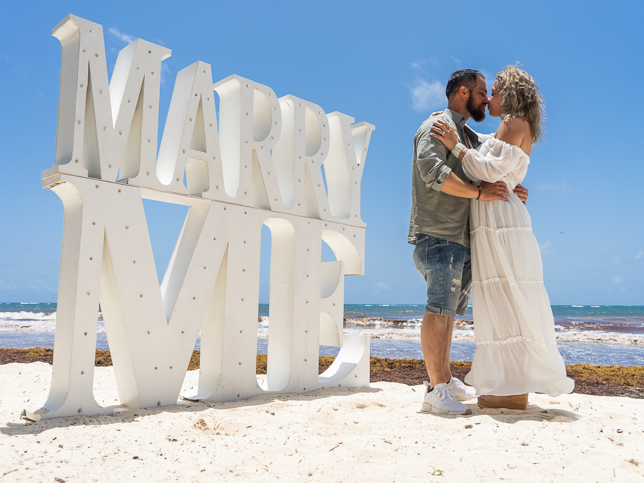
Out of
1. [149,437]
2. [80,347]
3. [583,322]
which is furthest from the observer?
[583,322]

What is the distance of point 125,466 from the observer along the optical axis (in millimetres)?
1731

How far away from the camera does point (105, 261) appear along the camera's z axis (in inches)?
106

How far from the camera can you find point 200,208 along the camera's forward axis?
10.2 feet

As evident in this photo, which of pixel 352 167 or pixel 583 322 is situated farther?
pixel 583 322

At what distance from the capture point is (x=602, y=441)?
1952 millimetres

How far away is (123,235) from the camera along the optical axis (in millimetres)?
2677

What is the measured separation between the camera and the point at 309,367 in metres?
3.53

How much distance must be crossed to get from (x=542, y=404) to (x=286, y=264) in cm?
204

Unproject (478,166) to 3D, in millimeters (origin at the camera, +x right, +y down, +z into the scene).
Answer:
(933, -444, 2654)

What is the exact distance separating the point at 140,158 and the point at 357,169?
1.96m

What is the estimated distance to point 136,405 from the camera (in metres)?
2.68

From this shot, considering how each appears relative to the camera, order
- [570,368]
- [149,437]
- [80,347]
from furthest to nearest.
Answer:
[570,368]
[80,347]
[149,437]

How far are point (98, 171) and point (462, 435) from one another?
2.38 metres

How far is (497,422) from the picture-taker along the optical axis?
230cm

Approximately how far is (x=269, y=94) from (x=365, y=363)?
2.32 metres

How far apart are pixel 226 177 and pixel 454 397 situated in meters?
2.15

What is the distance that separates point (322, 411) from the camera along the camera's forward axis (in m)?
2.63

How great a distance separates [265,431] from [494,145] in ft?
6.78

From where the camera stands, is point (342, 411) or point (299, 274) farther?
point (299, 274)

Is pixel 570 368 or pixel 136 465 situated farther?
pixel 570 368

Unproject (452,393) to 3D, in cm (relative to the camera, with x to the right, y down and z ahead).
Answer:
(77, 89, 263)

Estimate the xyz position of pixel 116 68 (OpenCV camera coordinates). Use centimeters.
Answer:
(-134, -113, 299)
